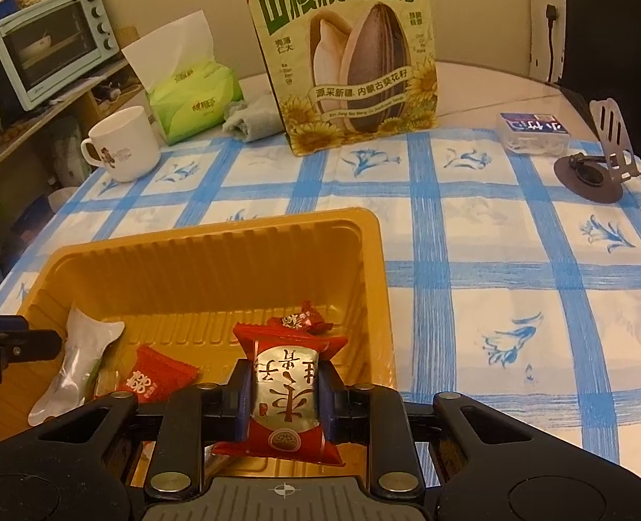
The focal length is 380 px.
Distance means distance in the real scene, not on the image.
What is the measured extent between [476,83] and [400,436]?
62.9cm

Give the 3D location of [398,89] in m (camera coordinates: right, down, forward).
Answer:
(0.092, -0.196, 0.411)

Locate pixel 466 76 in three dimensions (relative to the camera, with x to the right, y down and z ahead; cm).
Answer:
(25.4, -31.4, 57.9)

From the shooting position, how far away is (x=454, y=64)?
624 mm

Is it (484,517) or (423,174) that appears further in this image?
(423,174)

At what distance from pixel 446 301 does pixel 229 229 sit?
164 millimetres

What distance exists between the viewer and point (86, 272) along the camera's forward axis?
0.285 m

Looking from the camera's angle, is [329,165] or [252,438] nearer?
[252,438]

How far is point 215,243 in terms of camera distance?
26.3 centimetres

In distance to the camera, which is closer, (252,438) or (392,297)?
(252,438)

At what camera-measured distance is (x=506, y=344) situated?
0.788 ft

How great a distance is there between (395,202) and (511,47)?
0.892 meters

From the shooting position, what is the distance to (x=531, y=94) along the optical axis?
515 millimetres

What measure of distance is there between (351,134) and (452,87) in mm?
237

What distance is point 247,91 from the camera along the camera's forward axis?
2.009 feet

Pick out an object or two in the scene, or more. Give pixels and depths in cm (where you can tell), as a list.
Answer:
- orange plastic tray [201,250]: 26.6 cm
- white mug [123,143]: 43.8 cm
- oven [45,42]: 79.9 cm
- red packet [154,377]: 22.9 cm
- phone stand [597,167]: 36.1 cm
- small red candy [301,320]

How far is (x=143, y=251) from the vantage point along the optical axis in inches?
10.65

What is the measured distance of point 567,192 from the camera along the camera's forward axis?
34.1 centimetres
